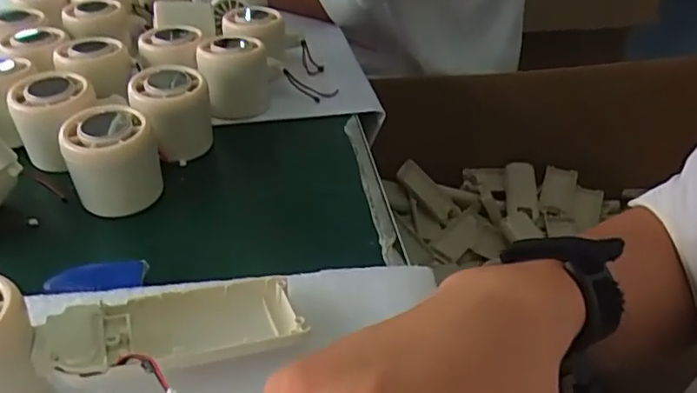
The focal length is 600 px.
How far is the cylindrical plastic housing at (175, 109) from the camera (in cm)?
45.0
